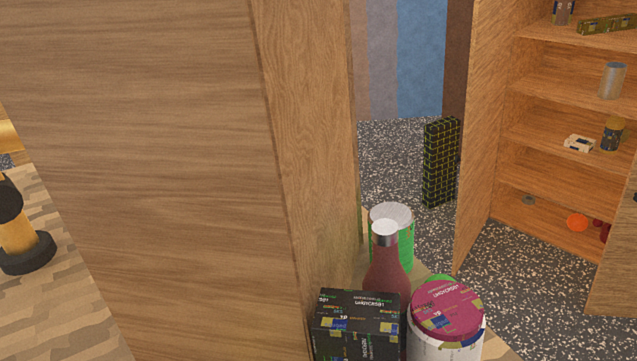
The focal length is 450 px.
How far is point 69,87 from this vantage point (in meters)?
0.398

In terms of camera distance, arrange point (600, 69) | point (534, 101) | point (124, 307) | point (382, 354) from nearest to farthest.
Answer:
point (382, 354)
point (124, 307)
point (600, 69)
point (534, 101)

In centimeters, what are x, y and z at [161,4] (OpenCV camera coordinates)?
(-11.5, -12.9, 33.3)

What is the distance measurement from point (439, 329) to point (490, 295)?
1.365 metres

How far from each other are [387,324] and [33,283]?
0.694 meters

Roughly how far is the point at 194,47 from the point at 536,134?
70.39 inches

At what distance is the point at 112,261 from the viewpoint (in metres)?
0.527

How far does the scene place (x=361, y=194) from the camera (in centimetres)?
235.7

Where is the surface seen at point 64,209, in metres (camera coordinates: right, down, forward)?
(-0.278, 0.032, 0.495)

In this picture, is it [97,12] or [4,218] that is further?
[4,218]

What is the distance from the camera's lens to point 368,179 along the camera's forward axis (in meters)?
2.463

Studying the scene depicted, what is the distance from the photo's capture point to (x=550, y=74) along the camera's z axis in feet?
5.934

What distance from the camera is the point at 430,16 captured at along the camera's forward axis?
266.6 centimetres

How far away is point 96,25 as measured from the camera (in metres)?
0.357

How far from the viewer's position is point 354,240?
30.18 inches

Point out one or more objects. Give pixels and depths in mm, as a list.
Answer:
- jar (445, 324): 499 mm

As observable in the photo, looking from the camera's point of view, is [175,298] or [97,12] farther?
[175,298]

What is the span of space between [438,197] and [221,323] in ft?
5.818
